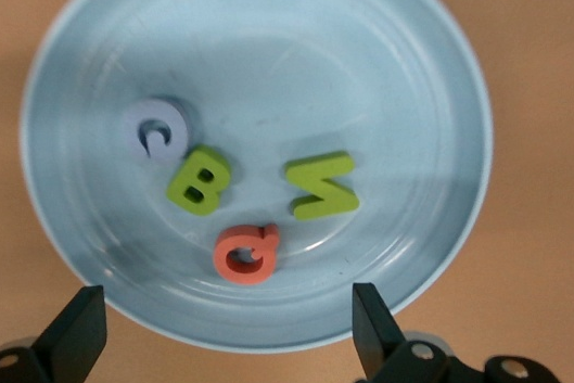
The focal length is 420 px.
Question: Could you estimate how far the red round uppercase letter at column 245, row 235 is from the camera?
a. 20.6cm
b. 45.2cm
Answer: a

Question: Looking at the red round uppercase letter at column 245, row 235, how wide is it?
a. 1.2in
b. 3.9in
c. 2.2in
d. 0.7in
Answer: a

